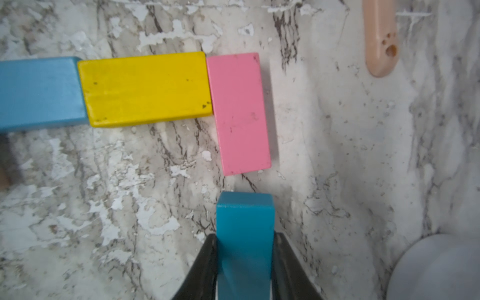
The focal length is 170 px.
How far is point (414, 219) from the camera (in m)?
0.135
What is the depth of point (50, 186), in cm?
9.5
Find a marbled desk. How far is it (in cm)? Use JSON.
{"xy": [337, 156], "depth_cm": 12.0}
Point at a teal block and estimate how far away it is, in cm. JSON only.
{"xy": [245, 218], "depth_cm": 8.4}
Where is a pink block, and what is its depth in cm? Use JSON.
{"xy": [239, 111], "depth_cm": 9.2}
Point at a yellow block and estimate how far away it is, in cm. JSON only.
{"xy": [145, 88], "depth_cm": 8.4}
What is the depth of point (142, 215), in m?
0.104
